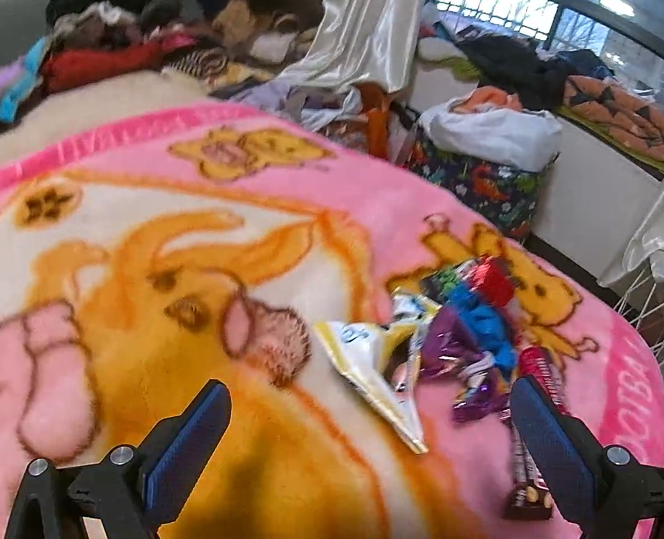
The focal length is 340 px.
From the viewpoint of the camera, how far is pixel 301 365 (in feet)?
0.579

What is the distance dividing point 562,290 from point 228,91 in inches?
55.50

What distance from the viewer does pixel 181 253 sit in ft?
0.825

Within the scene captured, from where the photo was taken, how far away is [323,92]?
49.63 inches

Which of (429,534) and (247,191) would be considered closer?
(429,534)

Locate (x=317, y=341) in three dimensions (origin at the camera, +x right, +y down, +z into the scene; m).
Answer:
(-0.008, 0.040, 0.190)

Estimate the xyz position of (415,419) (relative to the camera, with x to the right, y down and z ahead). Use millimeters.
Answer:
(39, 71, 150)

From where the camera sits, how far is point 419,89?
1530mm

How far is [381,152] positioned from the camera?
1.574 m

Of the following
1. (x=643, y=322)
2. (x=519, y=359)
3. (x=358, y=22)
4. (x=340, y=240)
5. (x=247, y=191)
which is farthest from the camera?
(x=358, y=22)

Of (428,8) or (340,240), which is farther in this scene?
(428,8)

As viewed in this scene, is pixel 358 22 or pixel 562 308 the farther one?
pixel 358 22

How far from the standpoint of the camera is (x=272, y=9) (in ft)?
3.878

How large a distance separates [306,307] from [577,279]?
1.551 meters

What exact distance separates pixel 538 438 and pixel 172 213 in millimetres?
316

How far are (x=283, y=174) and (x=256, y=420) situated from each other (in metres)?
0.303

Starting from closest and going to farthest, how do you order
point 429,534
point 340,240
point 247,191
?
point 429,534 → point 340,240 → point 247,191

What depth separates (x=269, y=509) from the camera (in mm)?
117

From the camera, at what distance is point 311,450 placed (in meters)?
0.142

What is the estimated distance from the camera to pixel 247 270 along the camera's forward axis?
0.243m

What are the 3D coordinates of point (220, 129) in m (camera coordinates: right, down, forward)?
(-0.182, -0.224, 0.500)

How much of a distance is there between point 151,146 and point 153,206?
0.190 m

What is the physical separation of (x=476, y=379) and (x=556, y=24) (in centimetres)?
236.6
